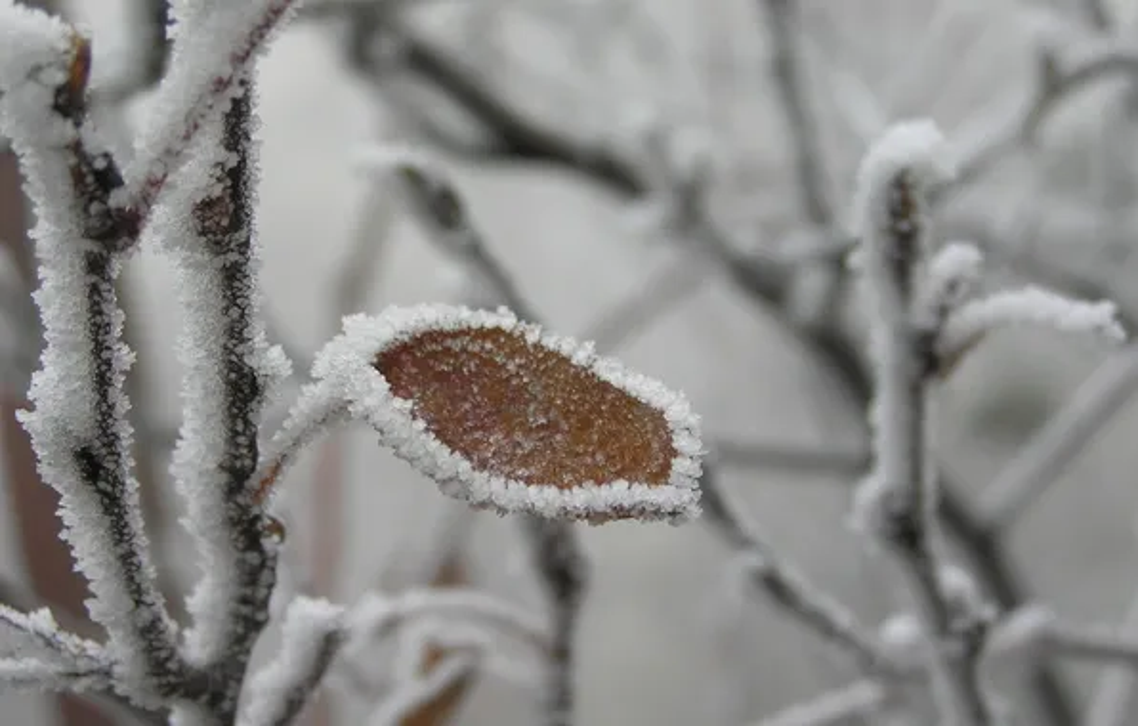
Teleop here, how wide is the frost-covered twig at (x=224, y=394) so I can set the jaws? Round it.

1 centimeter

